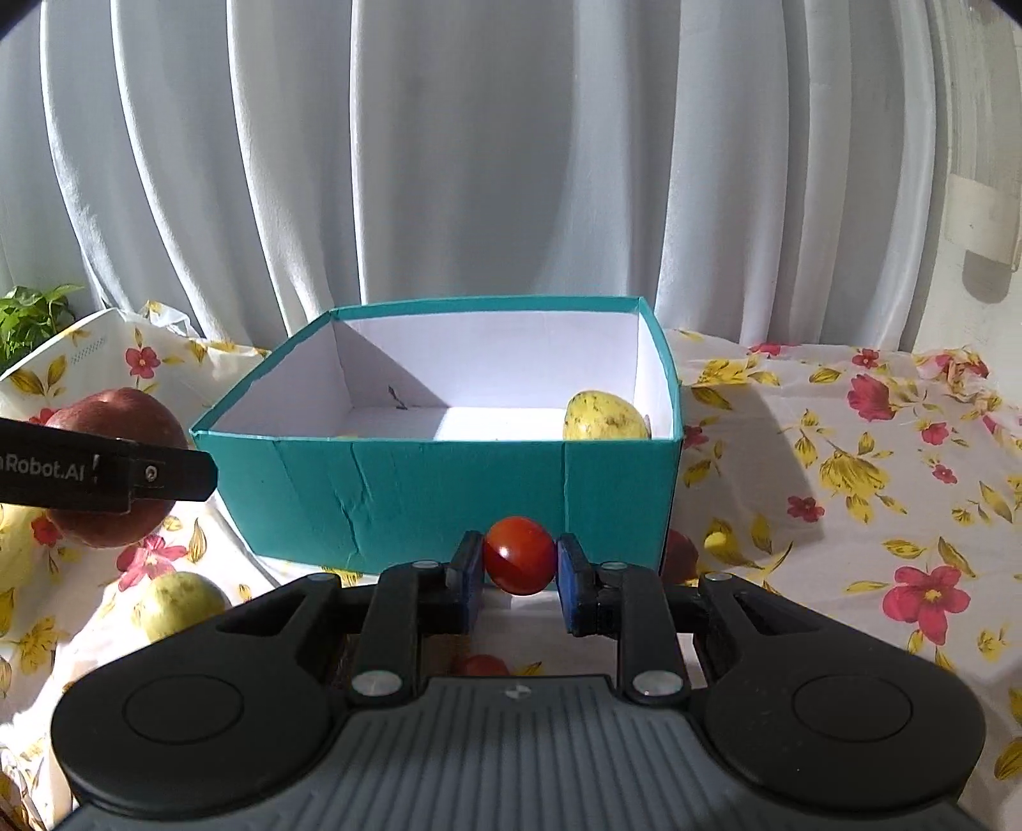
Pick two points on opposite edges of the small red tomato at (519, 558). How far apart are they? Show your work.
Actual size ≈ 2.3 cm
Edge pixels: (519, 516), (519, 595)
Size in the image = 595 - 516 = 79 px
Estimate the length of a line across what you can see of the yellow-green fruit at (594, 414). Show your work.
Actual size ≈ 5.4 cm
Edge pixels: (565, 414), (640, 414)
Size in the image = 640 - 565 = 75 px
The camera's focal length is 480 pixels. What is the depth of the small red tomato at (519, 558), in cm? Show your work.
Distance from the camera = focal length · actual size / size in the image = 480 · 2.3 / 79 = 14.0 cm
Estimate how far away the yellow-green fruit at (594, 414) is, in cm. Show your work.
Distance from the camera = focal length · actual size / size in the image = 480 · 5.4 / 75 = 34.6 cm
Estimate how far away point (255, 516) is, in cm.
27.9
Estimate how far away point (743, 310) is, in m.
0.527
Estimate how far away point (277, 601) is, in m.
0.077
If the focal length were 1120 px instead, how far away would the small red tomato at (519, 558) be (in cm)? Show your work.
Distance from the camera = focal length · actual size / size in the image = 1120 · 2.3 / 79 = 32.6 cm
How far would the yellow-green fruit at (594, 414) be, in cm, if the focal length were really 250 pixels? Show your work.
Distance from the camera = focal length · actual size / size in the image = 250 · 5.4 / 75 = 18.0 cm
